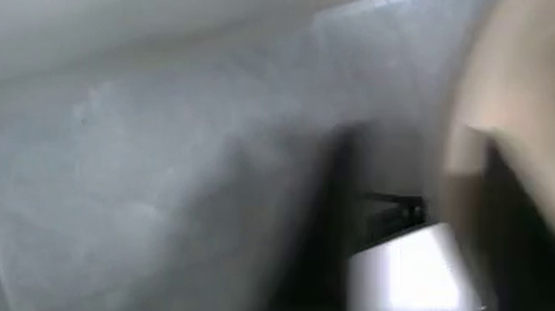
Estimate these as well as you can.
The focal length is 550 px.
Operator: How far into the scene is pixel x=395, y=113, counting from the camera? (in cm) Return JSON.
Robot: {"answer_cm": 70.4}
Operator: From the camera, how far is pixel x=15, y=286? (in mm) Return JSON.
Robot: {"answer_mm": 687}
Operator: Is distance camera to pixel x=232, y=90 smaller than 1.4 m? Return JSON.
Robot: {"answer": true}
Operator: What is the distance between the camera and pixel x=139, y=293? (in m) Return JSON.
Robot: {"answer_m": 0.691}
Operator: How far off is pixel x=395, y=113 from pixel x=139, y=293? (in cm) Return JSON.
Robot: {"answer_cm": 39.0}
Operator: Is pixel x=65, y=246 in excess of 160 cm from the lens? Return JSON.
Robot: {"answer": false}
